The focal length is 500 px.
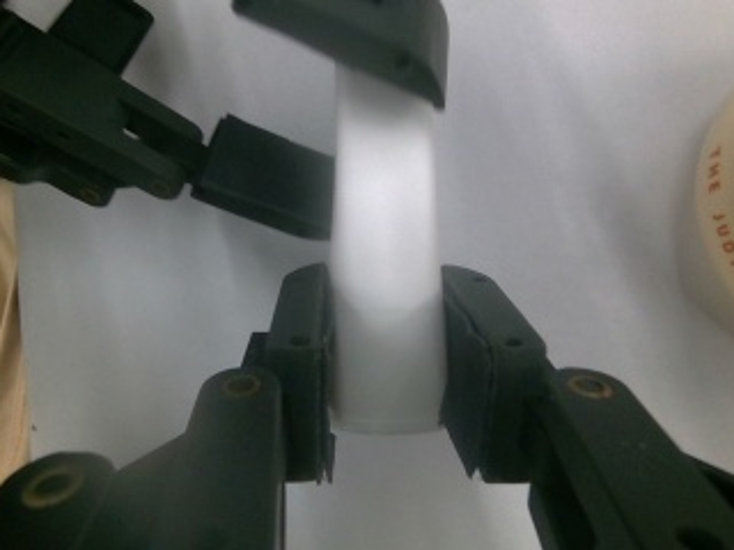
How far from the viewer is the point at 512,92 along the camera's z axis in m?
0.16

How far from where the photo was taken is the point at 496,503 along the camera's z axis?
14.3cm

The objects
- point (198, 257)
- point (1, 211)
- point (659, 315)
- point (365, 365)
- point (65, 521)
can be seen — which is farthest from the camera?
point (1, 211)

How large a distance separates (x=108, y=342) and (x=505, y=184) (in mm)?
144

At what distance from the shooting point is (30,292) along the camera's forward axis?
7.03 inches

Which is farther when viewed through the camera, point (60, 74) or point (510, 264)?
point (510, 264)

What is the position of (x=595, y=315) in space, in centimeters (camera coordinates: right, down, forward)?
(6.6, 1.2, 14.8)

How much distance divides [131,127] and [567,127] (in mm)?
127

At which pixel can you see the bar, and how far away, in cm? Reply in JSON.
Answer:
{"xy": [386, 230], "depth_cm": 8.1}

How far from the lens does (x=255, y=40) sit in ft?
0.60

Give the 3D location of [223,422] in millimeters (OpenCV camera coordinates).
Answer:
(-17, 18, 58)

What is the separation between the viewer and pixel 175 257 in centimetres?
17.2

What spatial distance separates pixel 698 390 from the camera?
0.462ft

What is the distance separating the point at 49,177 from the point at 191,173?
0.04 m

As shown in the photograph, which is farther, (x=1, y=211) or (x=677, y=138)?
(x=1, y=211)

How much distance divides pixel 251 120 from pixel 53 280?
9.4 centimetres

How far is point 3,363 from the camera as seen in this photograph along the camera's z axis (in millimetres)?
265

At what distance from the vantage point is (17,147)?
112mm
